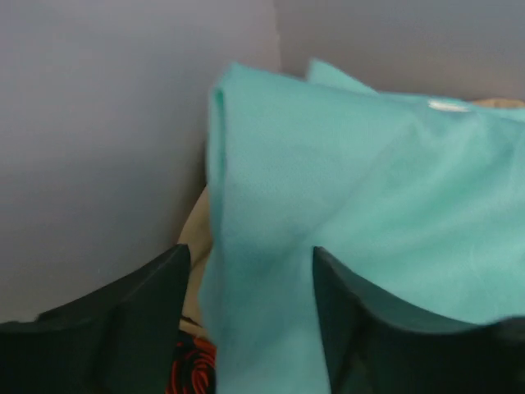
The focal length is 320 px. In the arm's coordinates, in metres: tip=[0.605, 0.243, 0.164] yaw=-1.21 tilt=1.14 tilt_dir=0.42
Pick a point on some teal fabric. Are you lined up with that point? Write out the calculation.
Teal fabric: pixel (405, 186)
Going straight down, the gripper lands at: (252, 254)
Gap right in the picture ≈ 0.083 m
Gap up in the picture ≈ 0.039 m
Picture right, in the arm's axes = (cos(yaw), sin(yaw)) = (cos(-1.21), sin(-1.21)) = (0.353, -0.936)
Picture up, in the arm's axes = (-sin(yaw), cos(yaw)) = (0.936, 0.353)
Move = gap right × picture right + gap up × picture up = 0.083 × (0.353, -0.936) + 0.039 × (0.936, 0.353) = (0.066, -0.064) m
Target = tip + move = (0.605, 0.243) + (0.066, -0.064) = (0.671, 0.179) m
Distance to move = √(0.066² + (-0.064)²) = 0.092 m
Lined up (within 0.02 m)? 0.092 ≥ 0.02, so no
